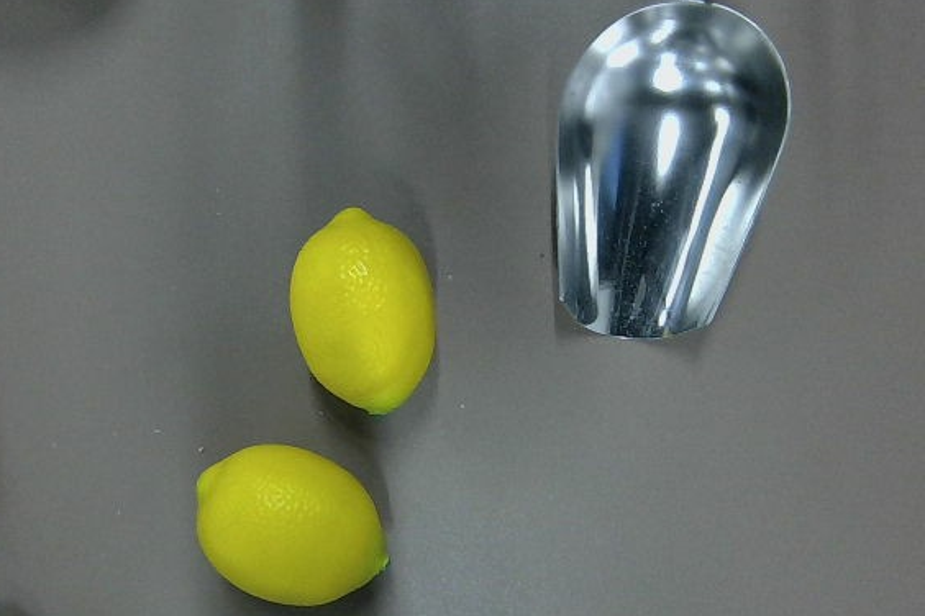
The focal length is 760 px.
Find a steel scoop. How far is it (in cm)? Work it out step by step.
Pixel: (674, 105)
Opposite edges: (602, 331), (711, 3)
Size in the image = sqrt((711 - 602)**2 + (331 - 3)**2) = 346 px
Real size ~ 14.9 cm
Depth = focal length * real size / size in the image = 760 * 14.9 / 346 = 32.7 cm
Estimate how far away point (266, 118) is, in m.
0.382
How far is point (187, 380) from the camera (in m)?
0.386
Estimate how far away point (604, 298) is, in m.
0.357
